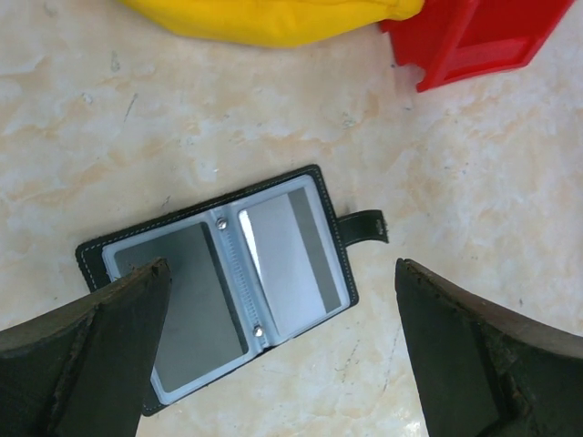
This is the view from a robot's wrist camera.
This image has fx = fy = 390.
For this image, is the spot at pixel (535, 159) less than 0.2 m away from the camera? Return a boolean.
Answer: false
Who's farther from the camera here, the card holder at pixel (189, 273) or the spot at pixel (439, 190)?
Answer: spot at pixel (439, 190)
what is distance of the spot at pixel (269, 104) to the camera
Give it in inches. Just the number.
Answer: 10.0
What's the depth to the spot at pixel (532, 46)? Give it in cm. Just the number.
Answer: 30.4
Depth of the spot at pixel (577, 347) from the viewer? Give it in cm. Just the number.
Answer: 7.2
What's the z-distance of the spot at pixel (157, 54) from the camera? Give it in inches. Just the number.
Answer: 8.7
